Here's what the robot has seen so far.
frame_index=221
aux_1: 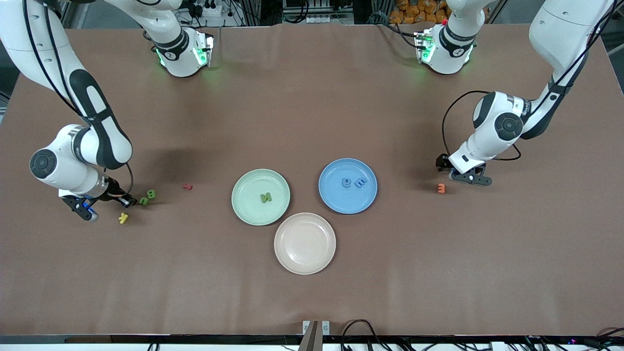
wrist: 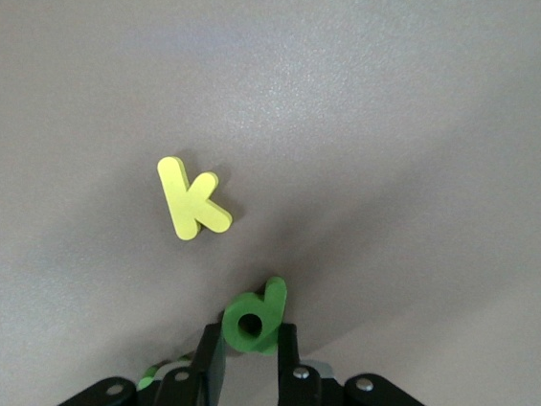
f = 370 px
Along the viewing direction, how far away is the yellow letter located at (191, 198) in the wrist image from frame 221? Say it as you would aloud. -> fourteen centimetres
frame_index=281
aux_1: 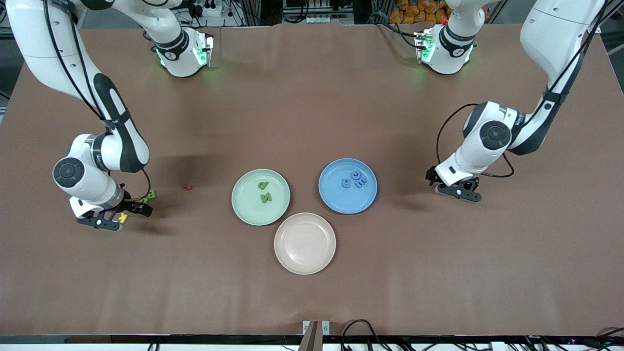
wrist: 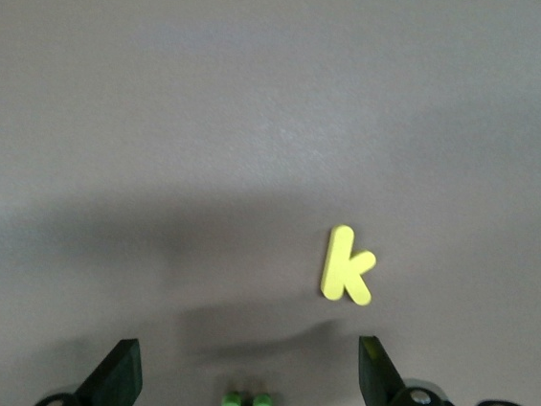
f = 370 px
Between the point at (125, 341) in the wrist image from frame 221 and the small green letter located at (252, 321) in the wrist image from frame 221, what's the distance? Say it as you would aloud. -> six centimetres
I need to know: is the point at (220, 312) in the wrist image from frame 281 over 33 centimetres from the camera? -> no
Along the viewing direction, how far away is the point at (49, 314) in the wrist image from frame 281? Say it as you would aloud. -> sixteen centimetres
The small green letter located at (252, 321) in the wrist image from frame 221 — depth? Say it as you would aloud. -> sixteen centimetres
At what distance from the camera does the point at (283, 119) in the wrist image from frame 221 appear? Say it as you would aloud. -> fifteen centimetres
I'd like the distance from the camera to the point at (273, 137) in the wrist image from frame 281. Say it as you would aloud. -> seventeen centimetres
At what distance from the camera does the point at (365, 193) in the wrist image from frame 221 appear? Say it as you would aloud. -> fifteen centimetres
